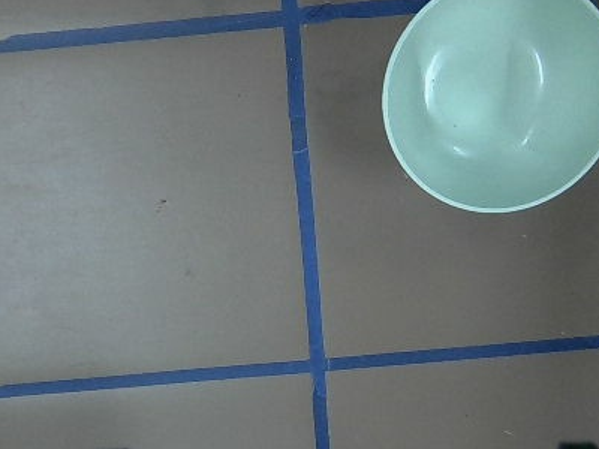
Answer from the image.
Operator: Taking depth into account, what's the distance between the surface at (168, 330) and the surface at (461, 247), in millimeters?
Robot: roughly 210mm
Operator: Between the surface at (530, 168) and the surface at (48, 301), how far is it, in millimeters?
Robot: roughly 330mm
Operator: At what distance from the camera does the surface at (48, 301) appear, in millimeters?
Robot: roughly 477mm
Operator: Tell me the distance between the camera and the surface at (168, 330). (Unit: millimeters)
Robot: roughly 485mm
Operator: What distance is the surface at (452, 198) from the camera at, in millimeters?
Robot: roughly 408mm
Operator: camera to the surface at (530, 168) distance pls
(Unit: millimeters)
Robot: roughly 430mm
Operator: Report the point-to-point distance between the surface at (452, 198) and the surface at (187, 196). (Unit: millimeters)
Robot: roughly 171mm
